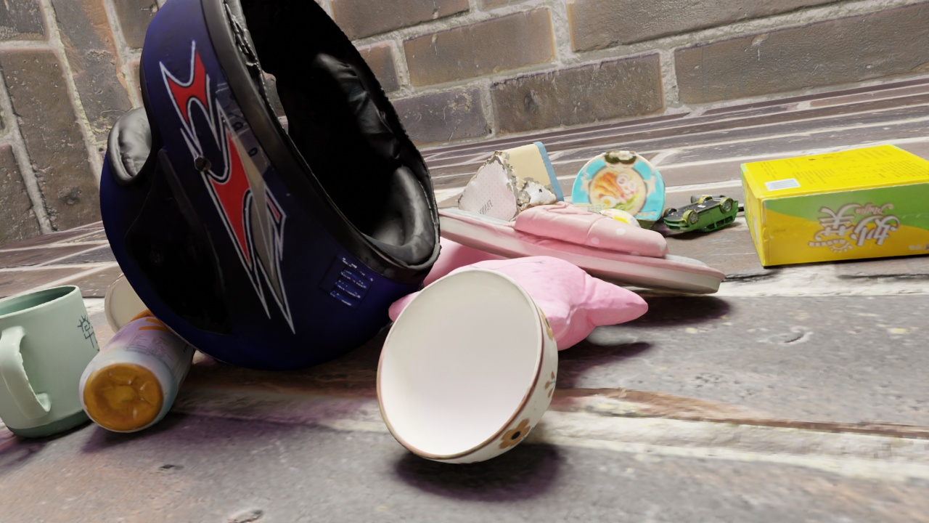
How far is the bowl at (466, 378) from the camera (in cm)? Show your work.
Opposite edges: (466, 268), (466, 463)
True size ≈ 11.7 cm
Size in pixels = 463 - 268 = 195 px
Focal length ≈ 670 px
Distance = focal length · true size / size in pixels = 670 · 11.7 / 195 = 40.2 cm
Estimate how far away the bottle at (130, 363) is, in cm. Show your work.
Opposite edges: (175, 334), (99, 425)
True size ≈ 10.4 cm
Size in pixels = √((175 - 99)² + (425 - 334)²) = 119 px
Distance = focal length · true size / size in pixels = 670 · 10.4 / 119 = 58.6 cm
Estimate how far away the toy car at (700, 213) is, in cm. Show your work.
Opposite edges: (663, 214), (737, 212)
True size ≈ 8.6 cm
Size in pixels = √((737 - 663)² + (214 - 212)²) = 74 px
Distance = focal length · true size / size in pixels = 670 · 8.6 / 74 = 77.9 cm
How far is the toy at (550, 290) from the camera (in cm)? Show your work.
Opposite edges: (389, 316), (647, 306)
True size ≈ 20.6 cm
Size in pixels = √((647 - 389)² + (316 - 306)²) = 258 px
Distance = focal length · true size / size in pixels = 670 · 20.6 / 258 = 53.5 cm
